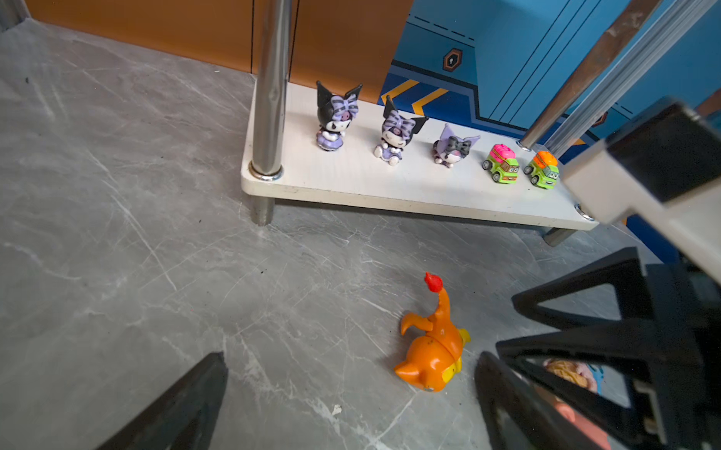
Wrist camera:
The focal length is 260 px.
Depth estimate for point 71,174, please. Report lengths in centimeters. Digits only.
24
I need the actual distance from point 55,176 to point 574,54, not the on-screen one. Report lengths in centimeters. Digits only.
95
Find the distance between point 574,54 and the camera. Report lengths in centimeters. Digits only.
63
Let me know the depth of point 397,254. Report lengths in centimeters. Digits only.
32
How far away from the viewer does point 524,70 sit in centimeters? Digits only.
63
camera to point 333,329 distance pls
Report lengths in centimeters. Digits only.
24
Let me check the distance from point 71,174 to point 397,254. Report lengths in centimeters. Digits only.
34
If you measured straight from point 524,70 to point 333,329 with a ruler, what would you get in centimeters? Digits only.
72
